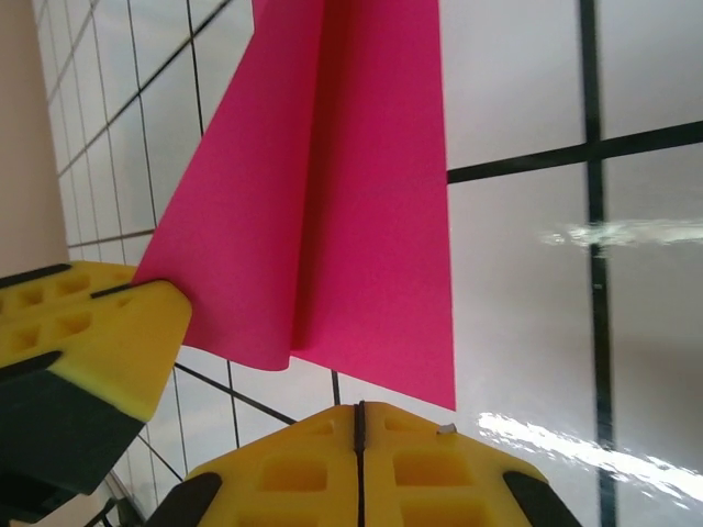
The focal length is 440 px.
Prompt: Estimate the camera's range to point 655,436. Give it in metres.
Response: ~0.092 m

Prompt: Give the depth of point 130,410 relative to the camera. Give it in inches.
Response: ~4.9 in

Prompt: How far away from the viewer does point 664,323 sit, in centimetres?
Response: ~8.8 cm

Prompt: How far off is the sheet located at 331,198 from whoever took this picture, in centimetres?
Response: ~16.1 cm

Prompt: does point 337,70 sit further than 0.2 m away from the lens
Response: No

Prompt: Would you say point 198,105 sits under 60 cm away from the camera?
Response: Yes

